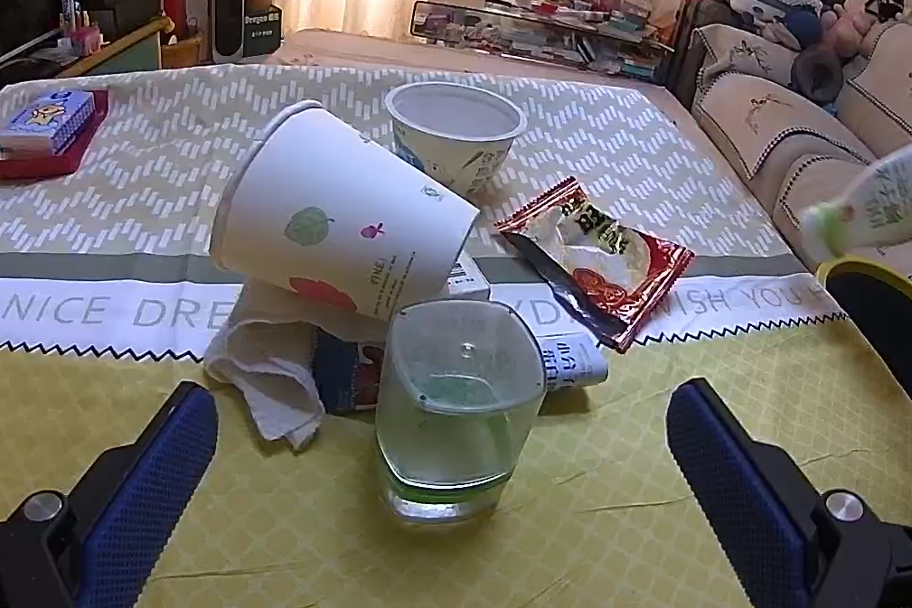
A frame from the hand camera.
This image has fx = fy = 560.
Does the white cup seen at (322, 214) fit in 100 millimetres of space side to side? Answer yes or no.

Yes.

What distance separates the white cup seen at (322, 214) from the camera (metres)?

It's about 0.191 metres away.

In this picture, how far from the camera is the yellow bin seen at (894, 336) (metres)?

Around 0.463 metres.

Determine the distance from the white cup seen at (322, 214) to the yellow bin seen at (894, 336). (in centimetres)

63.2 centimetres or so.

